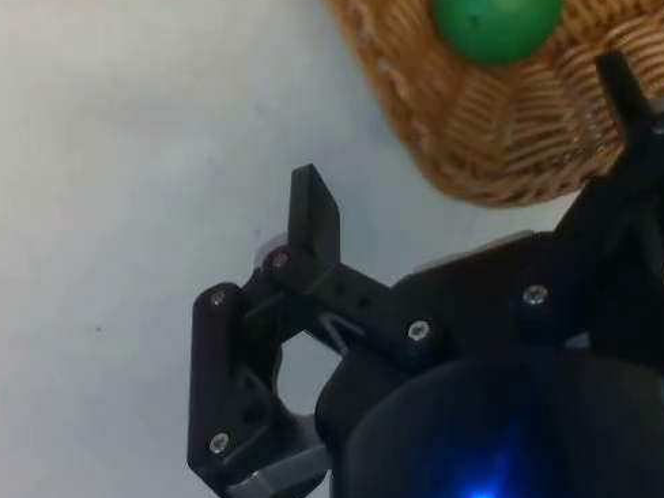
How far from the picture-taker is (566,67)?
1.018 ft

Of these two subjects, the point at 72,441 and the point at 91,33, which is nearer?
the point at 91,33

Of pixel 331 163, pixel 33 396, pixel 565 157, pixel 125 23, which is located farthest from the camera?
pixel 33 396

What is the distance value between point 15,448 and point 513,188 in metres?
0.371

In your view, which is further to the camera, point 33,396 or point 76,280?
point 33,396

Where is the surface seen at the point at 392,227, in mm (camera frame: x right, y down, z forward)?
(29, -10, 388)

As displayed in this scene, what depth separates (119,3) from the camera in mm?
329

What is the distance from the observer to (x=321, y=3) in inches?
12.68

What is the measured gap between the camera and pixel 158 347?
45.2 cm

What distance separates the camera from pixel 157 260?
41.3 centimetres

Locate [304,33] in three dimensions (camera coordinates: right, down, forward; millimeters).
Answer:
(-11, -86, 330)

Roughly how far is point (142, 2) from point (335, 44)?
7.7 cm

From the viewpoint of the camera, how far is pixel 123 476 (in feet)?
1.738

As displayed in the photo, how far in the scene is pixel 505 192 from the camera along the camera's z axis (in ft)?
0.968

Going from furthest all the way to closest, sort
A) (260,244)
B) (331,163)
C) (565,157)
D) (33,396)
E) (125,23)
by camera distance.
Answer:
(33,396) > (260,244) > (331,163) > (125,23) > (565,157)

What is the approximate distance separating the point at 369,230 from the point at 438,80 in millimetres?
114

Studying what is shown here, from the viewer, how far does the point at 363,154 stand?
14.30 inches

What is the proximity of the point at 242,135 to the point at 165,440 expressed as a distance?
22.4 cm

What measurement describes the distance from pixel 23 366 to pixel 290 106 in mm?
231

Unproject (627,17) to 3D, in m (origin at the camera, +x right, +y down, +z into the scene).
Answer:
(0.109, -0.085, 0.303)

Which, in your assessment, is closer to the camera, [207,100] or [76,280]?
[207,100]

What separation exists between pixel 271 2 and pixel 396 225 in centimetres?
11.9

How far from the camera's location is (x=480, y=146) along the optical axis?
299mm
